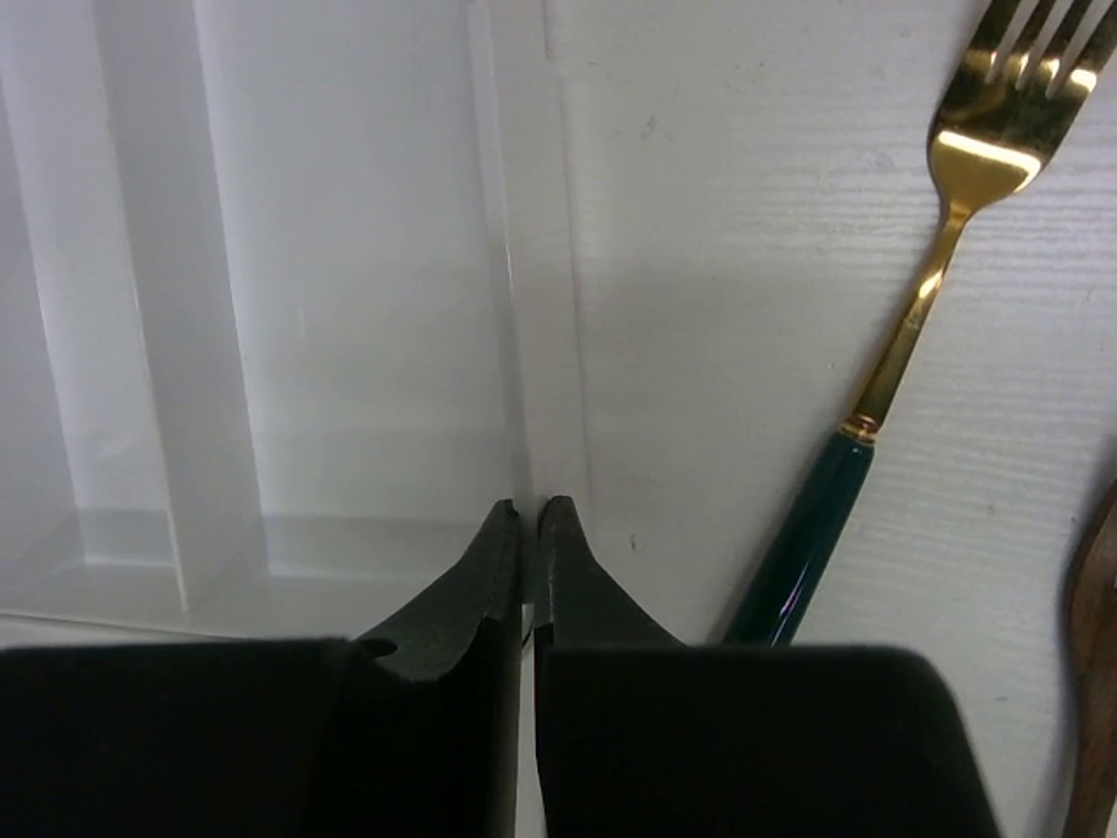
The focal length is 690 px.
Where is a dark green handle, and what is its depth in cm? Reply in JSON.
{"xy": [789, 575], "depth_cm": 15.9}
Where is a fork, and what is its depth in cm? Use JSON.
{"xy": [1009, 103], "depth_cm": 13.3}
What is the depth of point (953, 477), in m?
0.150
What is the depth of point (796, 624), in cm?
16.3
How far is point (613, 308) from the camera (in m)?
0.168
